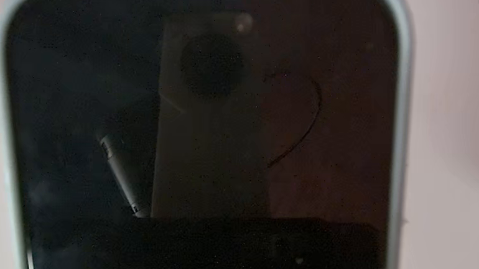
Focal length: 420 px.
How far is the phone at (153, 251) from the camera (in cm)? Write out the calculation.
Real size: about 7.1 cm
Edges: (10, 251), (397, 251)
Apparent size = 397 - 10 = 387 px
Distance = focal length * real size / apparent size = 420 * 7.1 / 387 = 7.7 cm
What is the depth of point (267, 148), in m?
0.074
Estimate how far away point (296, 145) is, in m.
0.074
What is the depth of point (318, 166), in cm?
7.4
